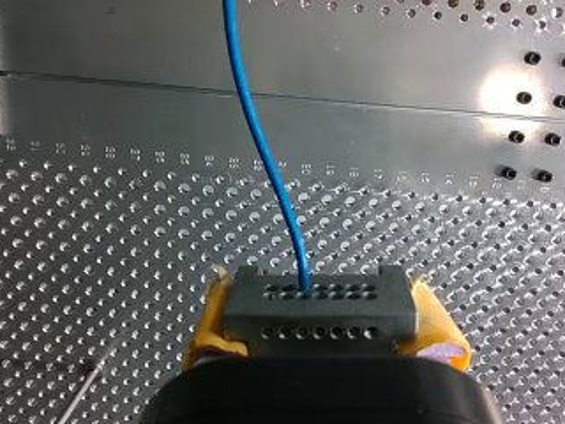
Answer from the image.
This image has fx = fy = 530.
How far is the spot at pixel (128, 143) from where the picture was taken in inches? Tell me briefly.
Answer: Close to 17.4 inches.
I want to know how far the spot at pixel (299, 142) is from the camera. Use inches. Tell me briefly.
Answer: It's roughly 17.1 inches from the lens.
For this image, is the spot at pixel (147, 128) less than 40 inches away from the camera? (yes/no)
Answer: Yes
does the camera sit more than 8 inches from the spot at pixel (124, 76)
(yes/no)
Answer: Yes
